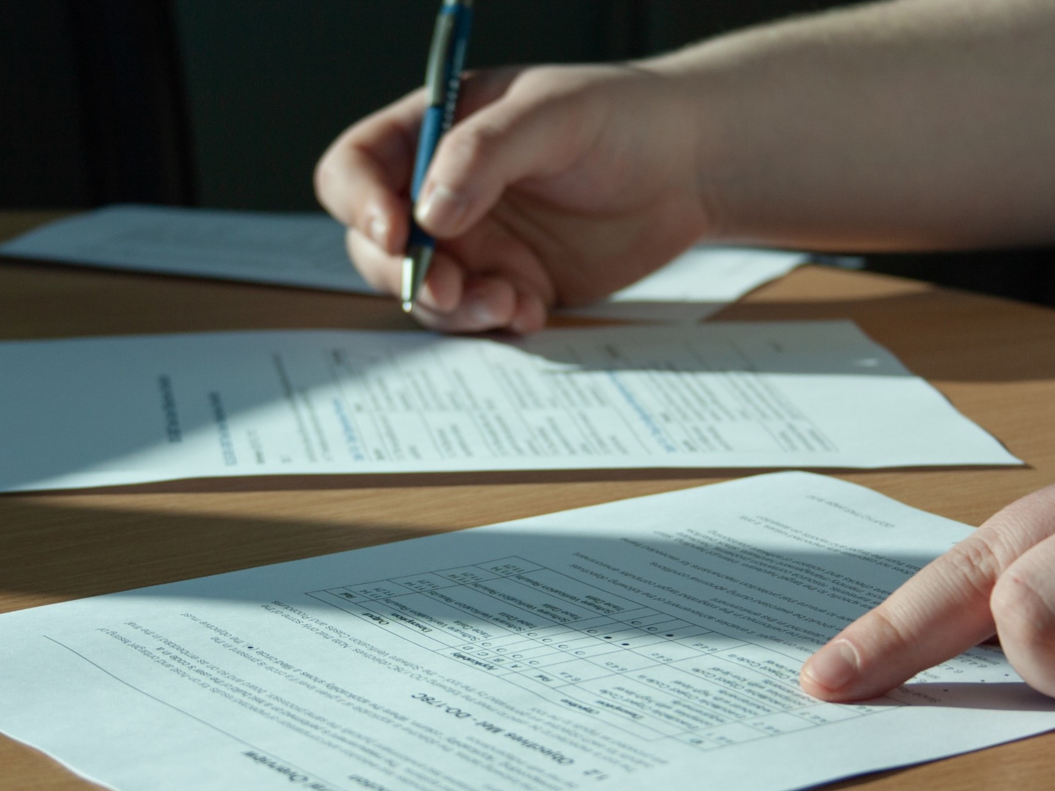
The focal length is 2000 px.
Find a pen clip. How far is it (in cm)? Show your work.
Pixel: (441, 55)
Edges: (432, 105), (447, 5)
Span in the image = sqrt((447 - 432)**2 + (105 - 5)**2) = 101 px
Real span ~ 4.3 cm
Depth = focal length * real span / span in the image = 2000 * 4.3 / 101 = 85.1 cm
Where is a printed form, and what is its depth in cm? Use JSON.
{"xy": [486, 684], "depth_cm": 52.3}
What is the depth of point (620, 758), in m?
0.50
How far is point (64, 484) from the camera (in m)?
0.65
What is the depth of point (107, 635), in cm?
54.7
